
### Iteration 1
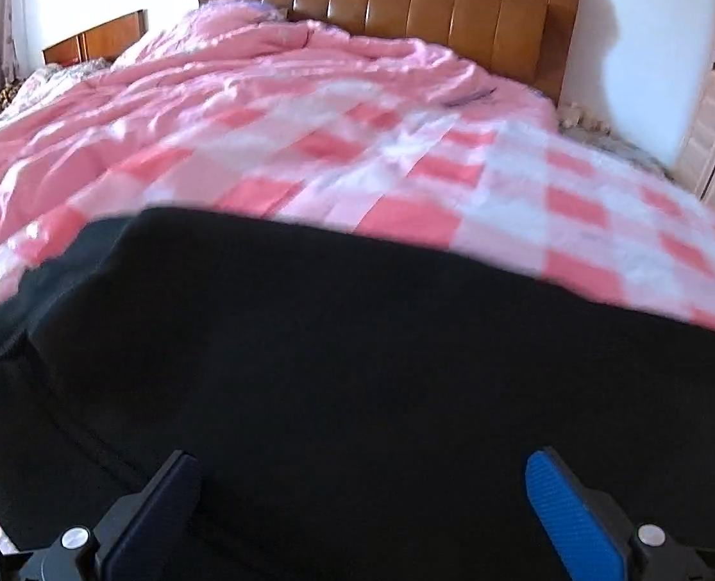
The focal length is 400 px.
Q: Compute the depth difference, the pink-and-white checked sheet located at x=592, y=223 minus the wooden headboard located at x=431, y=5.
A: -1.005 meters
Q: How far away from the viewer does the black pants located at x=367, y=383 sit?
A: 0.141 meters

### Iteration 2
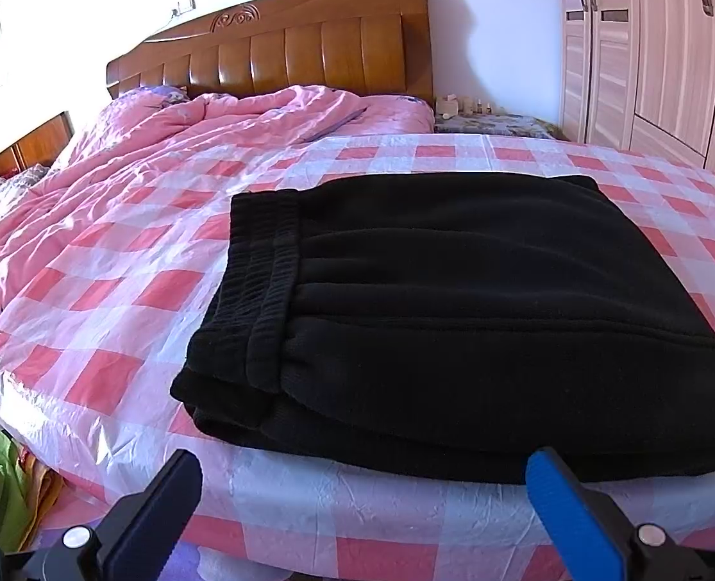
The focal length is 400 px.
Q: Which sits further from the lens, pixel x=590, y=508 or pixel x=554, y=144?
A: pixel x=554, y=144
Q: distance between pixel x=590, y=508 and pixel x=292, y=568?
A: 0.209 meters
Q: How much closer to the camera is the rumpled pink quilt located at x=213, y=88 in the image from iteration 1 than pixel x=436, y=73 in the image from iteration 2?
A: 1.114 meters
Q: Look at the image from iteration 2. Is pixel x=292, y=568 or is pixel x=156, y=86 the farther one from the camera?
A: pixel x=156, y=86

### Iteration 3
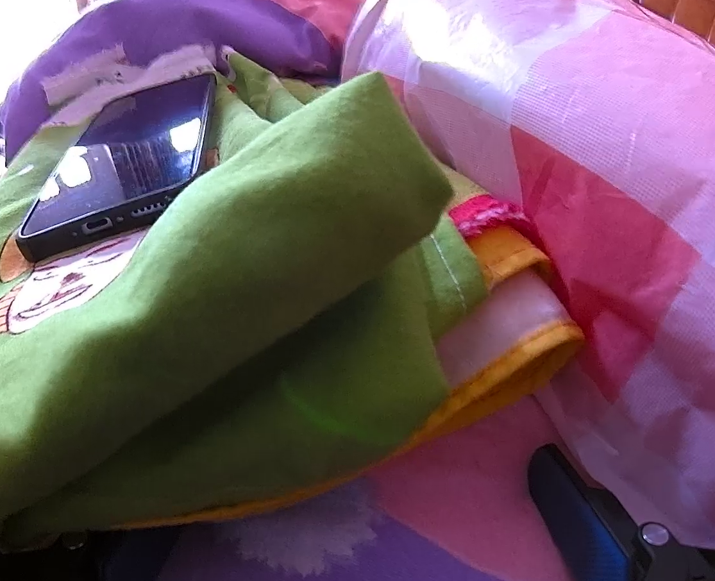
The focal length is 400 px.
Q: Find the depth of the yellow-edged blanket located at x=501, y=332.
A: 0.090 meters
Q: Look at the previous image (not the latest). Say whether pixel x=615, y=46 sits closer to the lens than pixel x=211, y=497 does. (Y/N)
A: N
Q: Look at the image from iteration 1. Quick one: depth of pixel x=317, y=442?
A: 0.123 meters

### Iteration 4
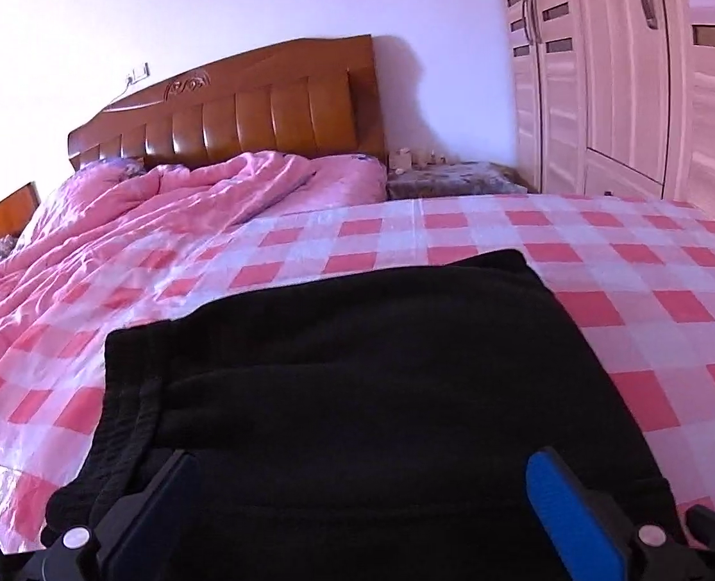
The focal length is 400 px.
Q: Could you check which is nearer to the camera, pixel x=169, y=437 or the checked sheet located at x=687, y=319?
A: pixel x=169, y=437
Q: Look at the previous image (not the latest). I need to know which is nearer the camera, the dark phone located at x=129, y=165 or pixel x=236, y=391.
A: pixel x=236, y=391
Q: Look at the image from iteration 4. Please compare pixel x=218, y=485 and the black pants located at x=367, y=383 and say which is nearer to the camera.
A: pixel x=218, y=485
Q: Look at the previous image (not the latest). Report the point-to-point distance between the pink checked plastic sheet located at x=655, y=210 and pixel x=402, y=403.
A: 0.069 meters
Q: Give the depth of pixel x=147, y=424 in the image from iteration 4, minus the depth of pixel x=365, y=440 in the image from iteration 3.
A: 0.115 meters
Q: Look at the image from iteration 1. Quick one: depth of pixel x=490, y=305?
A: 0.171 meters
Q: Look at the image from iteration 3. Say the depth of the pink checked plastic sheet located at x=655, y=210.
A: 0.068 meters
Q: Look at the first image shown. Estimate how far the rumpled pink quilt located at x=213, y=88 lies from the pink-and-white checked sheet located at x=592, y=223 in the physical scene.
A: 0.586 meters
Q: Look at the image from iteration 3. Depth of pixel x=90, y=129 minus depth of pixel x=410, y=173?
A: 0.123 meters
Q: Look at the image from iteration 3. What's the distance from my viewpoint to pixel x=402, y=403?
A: 0.071 meters
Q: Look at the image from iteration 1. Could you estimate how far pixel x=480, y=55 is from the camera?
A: 1.310 meters
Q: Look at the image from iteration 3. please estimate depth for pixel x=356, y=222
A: 0.065 meters
